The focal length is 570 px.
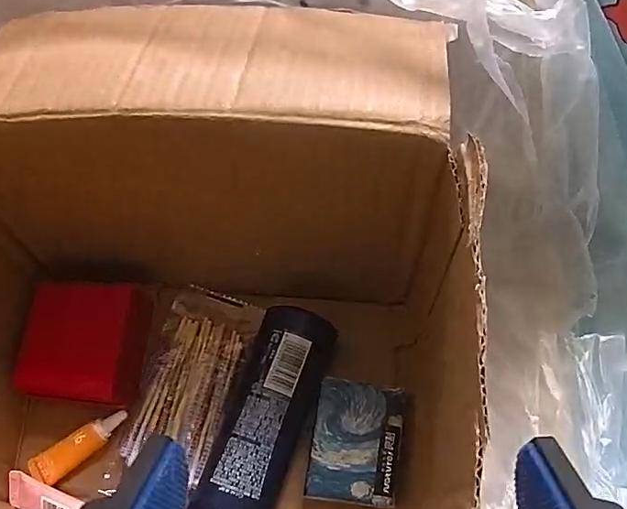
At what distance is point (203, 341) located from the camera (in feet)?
1.045

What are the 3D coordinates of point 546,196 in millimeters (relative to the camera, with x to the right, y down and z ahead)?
(127, -34, 289)

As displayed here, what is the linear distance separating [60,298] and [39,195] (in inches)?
2.66

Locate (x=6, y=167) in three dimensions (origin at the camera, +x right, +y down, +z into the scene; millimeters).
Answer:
(-149, -44, 243)

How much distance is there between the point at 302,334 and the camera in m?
0.290

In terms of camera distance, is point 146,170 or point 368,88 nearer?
point 368,88

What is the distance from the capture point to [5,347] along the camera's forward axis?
28.7 cm

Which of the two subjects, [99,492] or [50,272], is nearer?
[99,492]

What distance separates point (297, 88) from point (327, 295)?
0.479ft

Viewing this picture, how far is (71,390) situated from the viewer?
27.9 cm

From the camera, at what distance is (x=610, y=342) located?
27.3 cm

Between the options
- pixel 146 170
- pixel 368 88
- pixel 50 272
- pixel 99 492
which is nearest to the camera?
pixel 368 88

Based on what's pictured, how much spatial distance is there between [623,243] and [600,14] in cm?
12.7

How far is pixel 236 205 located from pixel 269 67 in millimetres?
71

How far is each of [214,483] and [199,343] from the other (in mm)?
89

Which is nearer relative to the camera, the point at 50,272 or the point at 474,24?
the point at 474,24

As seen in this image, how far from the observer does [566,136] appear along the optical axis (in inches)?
9.99

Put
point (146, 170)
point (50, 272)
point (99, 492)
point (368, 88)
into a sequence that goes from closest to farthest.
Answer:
1. point (368, 88)
2. point (146, 170)
3. point (99, 492)
4. point (50, 272)

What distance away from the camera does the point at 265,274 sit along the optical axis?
1.050ft

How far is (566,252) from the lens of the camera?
300mm

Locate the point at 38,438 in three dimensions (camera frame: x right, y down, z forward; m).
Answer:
(-0.165, 0.105, 0.293)

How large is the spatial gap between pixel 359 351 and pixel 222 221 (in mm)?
109

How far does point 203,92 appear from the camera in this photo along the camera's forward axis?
21.7cm
